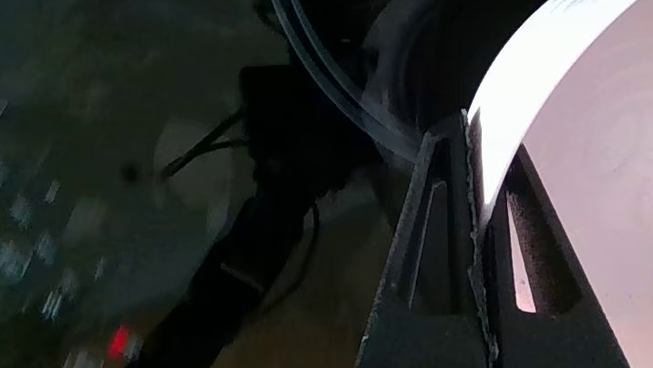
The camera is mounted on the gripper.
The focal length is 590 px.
Prompt: In this picture, how far from the camera is the spot at pixel column 652, row 221?
Response: About 17.1 centimetres.

Prompt: What's the range from the camera to the spot at pixel column 646, row 269?
Response: About 17.4 centimetres.

Prompt: Estimate the camera's range to the spot at pixel column 594, row 170.
Response: About 16.4 centimetres.

